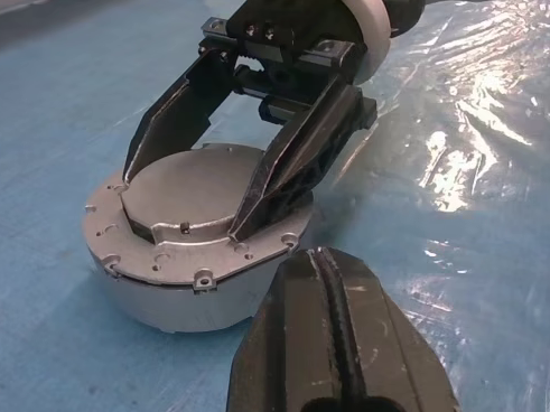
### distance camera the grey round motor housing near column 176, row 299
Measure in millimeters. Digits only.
149

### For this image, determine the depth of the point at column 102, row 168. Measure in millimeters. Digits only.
276

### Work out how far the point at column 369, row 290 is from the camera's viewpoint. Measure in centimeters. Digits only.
7.6

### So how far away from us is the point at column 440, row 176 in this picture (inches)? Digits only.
9.5

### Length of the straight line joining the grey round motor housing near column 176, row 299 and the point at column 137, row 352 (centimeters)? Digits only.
3.6

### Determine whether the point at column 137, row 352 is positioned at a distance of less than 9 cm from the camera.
no

